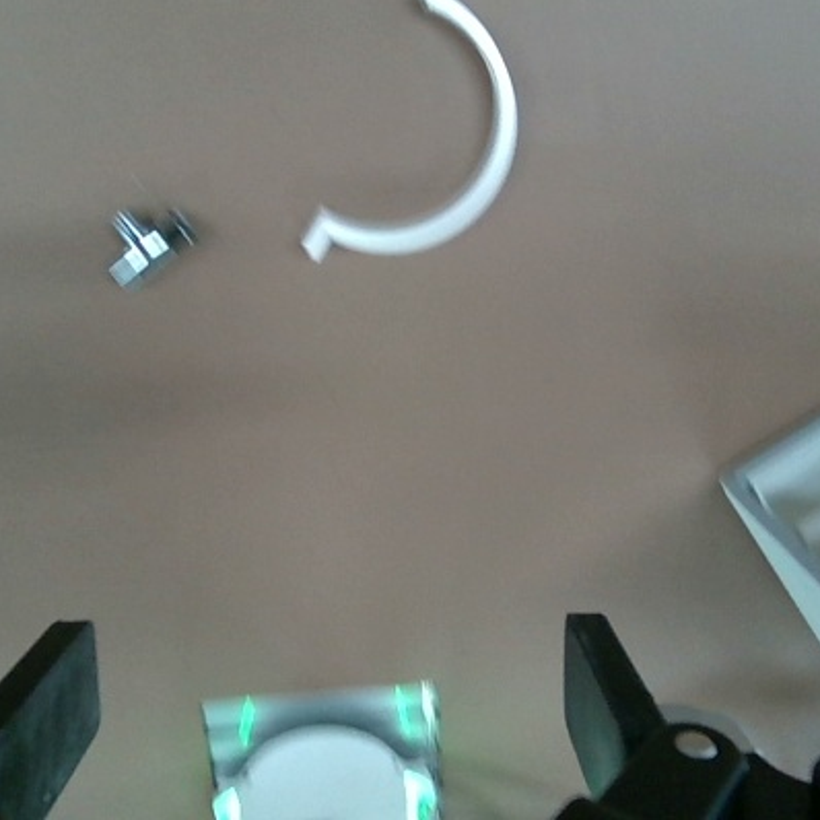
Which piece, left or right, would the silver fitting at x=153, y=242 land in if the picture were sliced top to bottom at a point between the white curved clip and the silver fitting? Left
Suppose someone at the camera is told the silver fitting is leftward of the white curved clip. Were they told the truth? Yes
